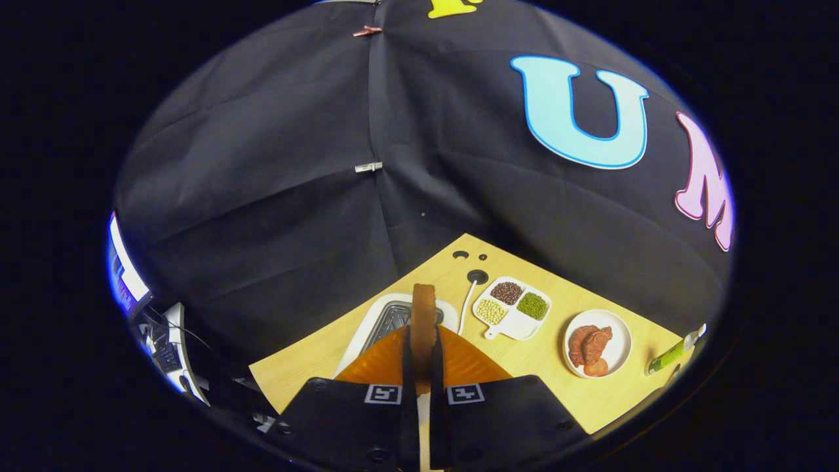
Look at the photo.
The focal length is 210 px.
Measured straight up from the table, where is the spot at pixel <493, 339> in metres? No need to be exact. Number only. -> 0.00
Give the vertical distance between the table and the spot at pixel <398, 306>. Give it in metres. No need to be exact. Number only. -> 0.16
